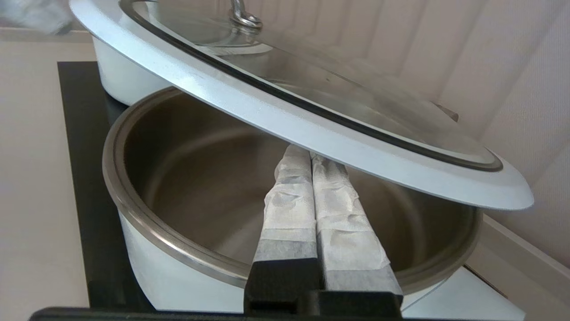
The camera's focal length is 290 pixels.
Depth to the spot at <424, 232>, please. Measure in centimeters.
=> 24.3 cm.
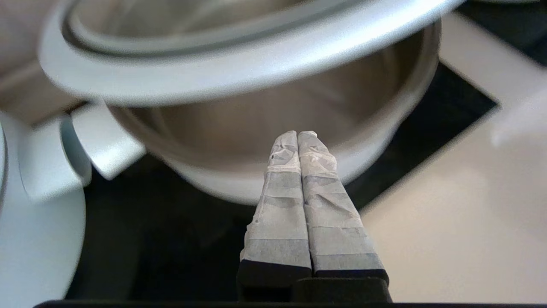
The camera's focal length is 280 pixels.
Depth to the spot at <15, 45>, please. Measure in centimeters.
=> 38.7 cm.
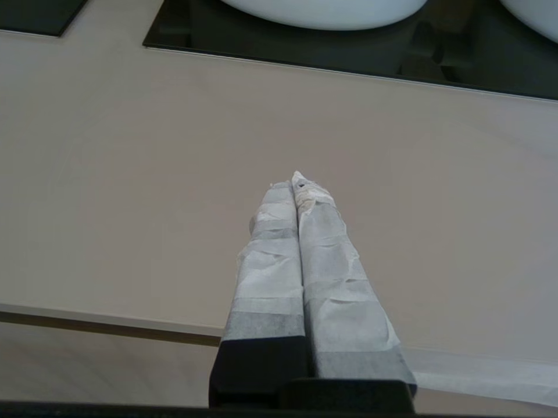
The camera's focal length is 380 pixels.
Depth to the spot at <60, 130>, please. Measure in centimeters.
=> 29.7 cm.
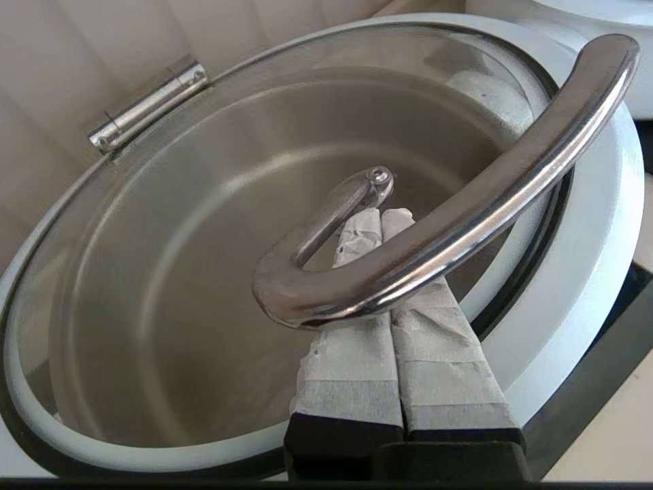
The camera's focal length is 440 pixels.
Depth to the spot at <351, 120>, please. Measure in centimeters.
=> 36.5 cm.
